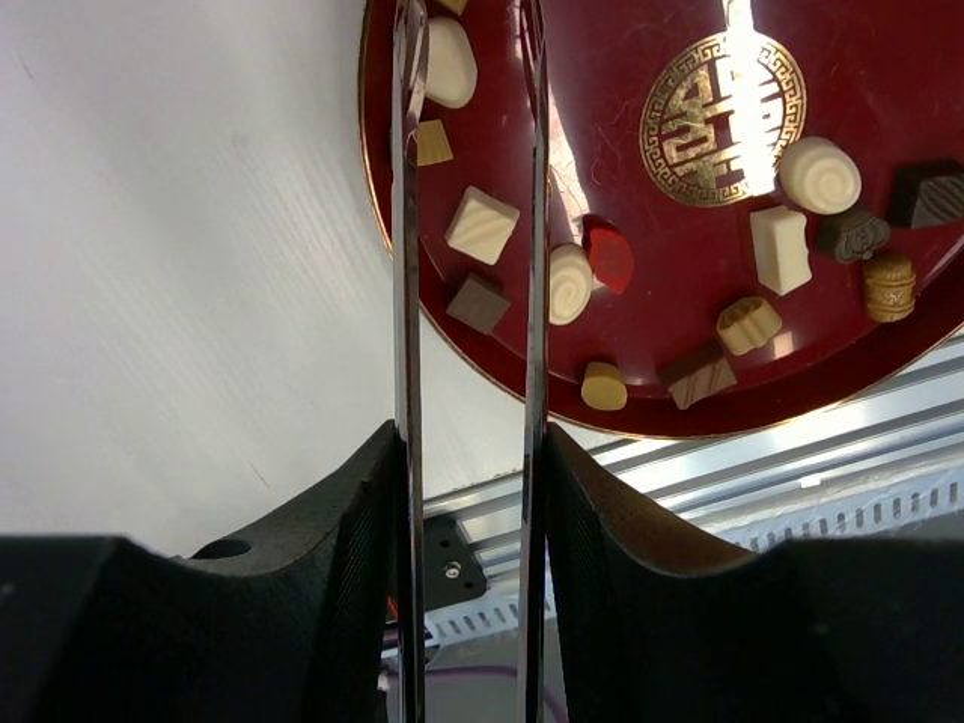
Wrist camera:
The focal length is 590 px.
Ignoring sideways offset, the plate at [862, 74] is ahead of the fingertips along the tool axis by 163 mm.
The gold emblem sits 182 mm from the gripper's fingertips.
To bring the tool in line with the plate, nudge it right.
